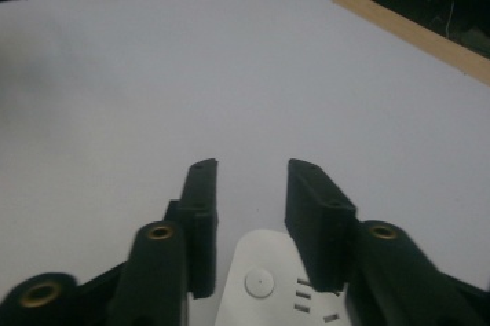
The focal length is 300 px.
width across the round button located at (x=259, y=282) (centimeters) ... 1.4
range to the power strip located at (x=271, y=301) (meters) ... 0.146
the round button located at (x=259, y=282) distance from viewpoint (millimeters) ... 151
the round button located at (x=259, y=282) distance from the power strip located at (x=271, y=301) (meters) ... 0.011
